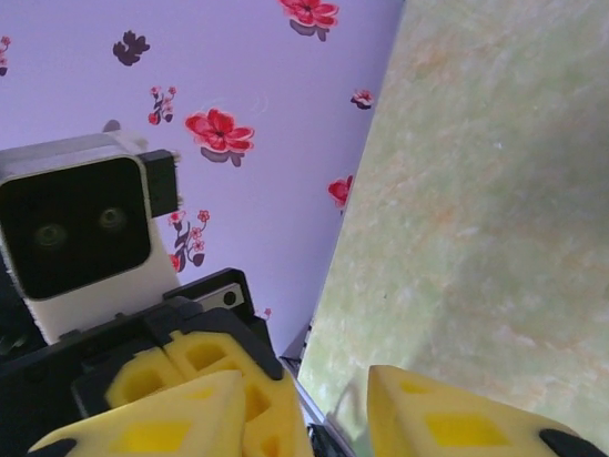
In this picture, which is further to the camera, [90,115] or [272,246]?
[272,246]

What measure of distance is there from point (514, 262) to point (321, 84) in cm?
52.7

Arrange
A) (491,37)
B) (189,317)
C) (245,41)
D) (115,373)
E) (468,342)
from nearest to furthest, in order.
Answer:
(115,373)
(189,317)
(468,342)
(491,37)
(245,41)

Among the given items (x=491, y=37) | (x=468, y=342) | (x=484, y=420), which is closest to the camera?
(x=484, y=420)

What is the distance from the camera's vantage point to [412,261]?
494 mm

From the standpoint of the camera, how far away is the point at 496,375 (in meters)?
0.345

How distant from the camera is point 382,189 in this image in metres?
0.611

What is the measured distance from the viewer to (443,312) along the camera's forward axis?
0.423 metres

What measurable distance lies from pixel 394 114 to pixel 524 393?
1.417ft

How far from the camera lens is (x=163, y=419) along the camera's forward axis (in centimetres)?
7.1

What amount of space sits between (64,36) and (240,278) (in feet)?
2.144

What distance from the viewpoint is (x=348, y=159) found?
805mm

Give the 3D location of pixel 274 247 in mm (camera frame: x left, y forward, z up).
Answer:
(54, 772, -34)

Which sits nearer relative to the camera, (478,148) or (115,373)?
(115,373)

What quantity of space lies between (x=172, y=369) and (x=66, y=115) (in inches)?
25.98

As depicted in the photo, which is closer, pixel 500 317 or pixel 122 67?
pixel 500 317

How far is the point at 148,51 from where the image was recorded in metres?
0.684

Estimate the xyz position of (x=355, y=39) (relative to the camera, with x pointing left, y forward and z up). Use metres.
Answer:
(-0.094, 0.789, 0.350)

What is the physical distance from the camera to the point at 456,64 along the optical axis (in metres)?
0.522

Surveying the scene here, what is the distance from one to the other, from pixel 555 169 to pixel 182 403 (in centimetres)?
36.1

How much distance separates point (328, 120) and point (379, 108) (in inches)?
4.80

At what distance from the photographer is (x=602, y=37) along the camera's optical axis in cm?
34.0

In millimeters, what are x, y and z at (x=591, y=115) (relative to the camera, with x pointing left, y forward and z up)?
(-220, 330, 87)
